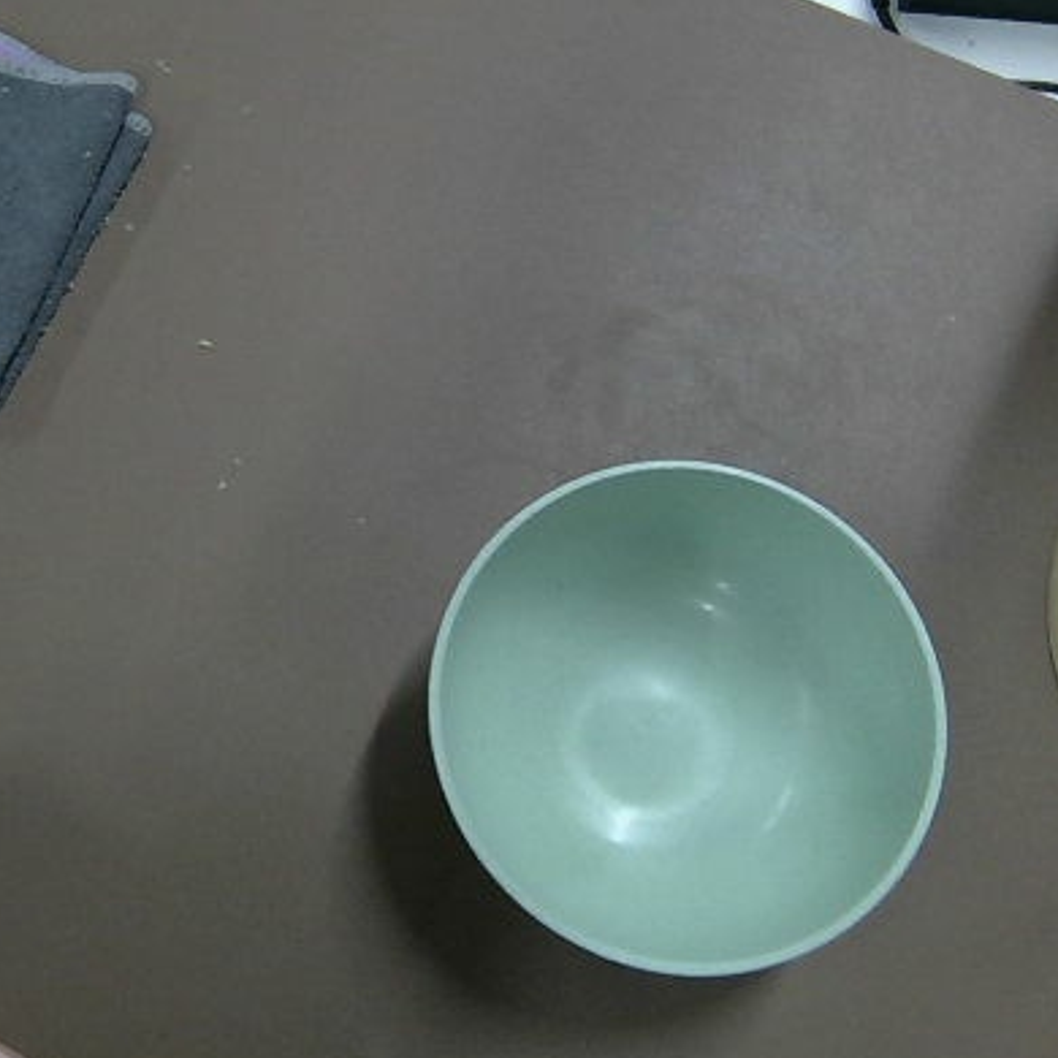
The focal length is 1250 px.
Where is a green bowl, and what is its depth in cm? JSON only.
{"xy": [690, 693], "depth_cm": 37.4}
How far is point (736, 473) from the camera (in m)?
0.343
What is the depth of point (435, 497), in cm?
40.0
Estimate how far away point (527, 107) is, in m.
0.438
